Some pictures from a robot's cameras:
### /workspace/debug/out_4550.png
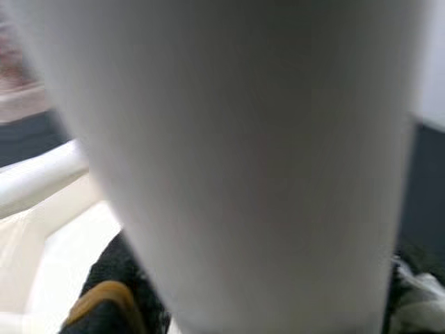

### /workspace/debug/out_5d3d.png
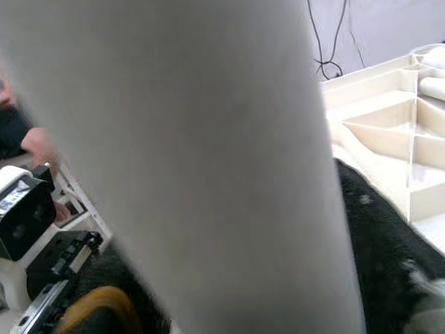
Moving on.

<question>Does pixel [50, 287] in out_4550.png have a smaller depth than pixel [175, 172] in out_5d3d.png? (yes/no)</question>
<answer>No.</answer>
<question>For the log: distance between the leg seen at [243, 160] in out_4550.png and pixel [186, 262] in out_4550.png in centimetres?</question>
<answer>2.7cm.</answer>
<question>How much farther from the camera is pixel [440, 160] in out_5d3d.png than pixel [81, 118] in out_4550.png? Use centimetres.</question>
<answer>23.8cm.</answer>
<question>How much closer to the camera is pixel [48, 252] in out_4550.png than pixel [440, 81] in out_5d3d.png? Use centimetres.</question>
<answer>15.8cm.</answer>
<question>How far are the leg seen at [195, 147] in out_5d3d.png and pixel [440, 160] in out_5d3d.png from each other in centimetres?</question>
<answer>32.0cm.</answer>
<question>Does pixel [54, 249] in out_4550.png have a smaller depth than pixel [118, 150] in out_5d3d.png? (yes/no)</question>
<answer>No.</answer>
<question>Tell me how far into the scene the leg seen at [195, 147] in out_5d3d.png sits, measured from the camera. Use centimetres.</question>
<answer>4.8cm.</answer>
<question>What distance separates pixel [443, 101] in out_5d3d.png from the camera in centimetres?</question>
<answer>36.6cm.</answer>
